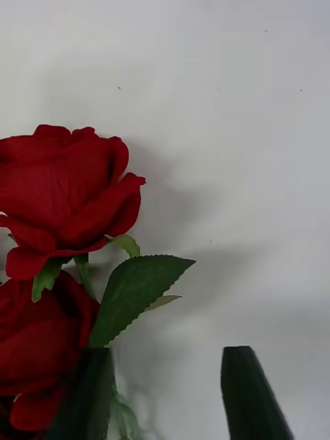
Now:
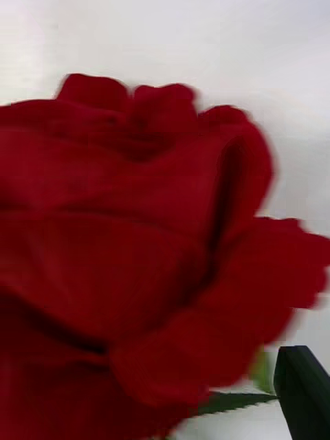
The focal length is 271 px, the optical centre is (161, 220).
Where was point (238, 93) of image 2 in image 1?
[139, 134]
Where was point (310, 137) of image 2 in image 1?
[175, 156]
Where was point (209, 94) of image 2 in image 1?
[125, 134]
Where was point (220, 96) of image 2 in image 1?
[131, 135]
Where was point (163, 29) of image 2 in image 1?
[104, 103]
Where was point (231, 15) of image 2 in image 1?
[134, 99]
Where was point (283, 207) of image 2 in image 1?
[166, 194]
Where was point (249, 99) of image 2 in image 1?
[145, 137]
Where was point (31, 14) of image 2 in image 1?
[41, 93]
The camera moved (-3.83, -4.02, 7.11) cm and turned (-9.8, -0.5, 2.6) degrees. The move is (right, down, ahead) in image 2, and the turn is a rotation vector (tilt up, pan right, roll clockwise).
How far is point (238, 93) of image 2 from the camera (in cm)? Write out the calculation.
Match in image 1: (139, 134)
Lens distortion: small
Without the rotation = (139, 134) rotated by (9.8, 0.5, -2.6) degrees = (135, 81)
Disparity in x = 135 - 238 = -103 px
Pixels from centre = 135 - 161 = -26 px
Depth = (focal length * move right - pixels from centre * move ahead) / disparity = (271 * (-3.83) - (-26) * 7.11) / (-103) = (-1037.93 - (-184.86)) / (-103) = -853.07 / (-103) = 8.3 cm
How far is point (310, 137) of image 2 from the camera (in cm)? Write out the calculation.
Match in image 1: (175, 156)
Lens distortion: small
Without the rotation = (175, 156) rotated by (9.8, 0.5, -2.6) degrees = (174, 104)
Disparity in x = 174 - 310 = -136 px
Pixels from centre = 174 - 161 = 13 px
Depth = (focal length * move right - pixels from centre * move ahead) / disparity = (271 * (-3.83) - 13 * 7.11) / (-136) = (-1037.93 - 92.43) / (-136) = -1130.36 / (-136) = 8.3 cm
